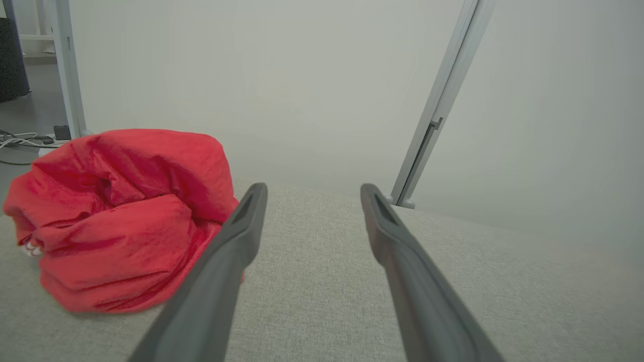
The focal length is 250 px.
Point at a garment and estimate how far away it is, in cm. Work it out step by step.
Pixel: (122, 202)
Edges: (96, 135), (158, 302)
Size in the image = sqrt((158 - 96)**2 + (302 - 135)**2) = 178 px
Real size ~ 15.0 cm
Depth = focal length * real size / size in the image = 250 * 15.0 / 178 = 21.1 cm
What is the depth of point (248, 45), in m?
0.60
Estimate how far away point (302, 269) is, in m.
0.27
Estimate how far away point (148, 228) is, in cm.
19.4
